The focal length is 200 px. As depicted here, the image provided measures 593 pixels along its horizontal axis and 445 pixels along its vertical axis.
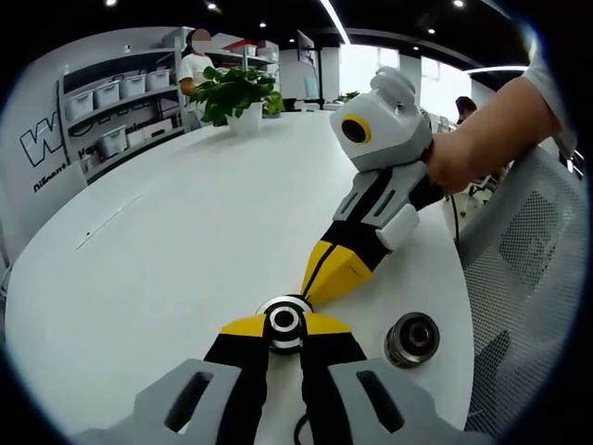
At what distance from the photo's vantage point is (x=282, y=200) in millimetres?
279

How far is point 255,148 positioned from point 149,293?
456 millimetres

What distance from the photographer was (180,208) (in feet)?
0.914

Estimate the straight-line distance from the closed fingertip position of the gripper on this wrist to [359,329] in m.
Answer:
0.054

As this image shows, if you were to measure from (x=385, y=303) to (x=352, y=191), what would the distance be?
4.19 inches

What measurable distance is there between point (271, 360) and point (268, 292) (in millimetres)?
60

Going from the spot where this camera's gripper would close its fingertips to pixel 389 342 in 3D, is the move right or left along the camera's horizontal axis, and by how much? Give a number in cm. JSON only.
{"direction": "right", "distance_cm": 6.5}

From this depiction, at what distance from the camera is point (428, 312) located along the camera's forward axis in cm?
13.0

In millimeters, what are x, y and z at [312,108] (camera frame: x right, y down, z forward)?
(204, -1170, 1711)

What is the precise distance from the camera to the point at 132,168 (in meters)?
0.544

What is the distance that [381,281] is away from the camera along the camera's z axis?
164mm

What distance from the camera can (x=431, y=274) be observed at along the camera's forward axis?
0.532 ft

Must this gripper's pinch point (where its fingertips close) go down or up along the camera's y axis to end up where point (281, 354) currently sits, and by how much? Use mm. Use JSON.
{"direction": "down", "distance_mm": 32}

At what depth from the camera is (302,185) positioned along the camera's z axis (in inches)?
12.34

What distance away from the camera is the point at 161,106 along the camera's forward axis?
6.138ft

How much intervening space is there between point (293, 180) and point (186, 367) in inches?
12.33

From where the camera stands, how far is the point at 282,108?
63.2cm

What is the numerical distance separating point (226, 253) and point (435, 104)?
5978 mm

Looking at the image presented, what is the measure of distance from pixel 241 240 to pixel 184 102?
2.457m

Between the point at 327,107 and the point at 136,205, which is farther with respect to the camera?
the point at 327,107

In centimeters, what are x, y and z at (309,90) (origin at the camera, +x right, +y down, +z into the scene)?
(17.9, -137.5, 164.7)

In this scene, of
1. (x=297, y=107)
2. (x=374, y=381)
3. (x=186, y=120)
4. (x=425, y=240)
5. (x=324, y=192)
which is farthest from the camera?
(x=186, y=120)

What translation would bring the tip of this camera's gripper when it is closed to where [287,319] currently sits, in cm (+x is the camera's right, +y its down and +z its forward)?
(-0.7, 0.3, 0.5)

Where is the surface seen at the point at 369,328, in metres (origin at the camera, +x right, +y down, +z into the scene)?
(0.060, 0.080, 0.129)

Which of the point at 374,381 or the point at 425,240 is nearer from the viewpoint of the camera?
the point at 374,381

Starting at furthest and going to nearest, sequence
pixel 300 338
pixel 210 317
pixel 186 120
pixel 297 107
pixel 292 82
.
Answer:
pixel 292 82 > pixel 186 120 > pixel 297 107 > pixel 210 317 > pixel 300 338

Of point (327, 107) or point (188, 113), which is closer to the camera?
point (188, 113)
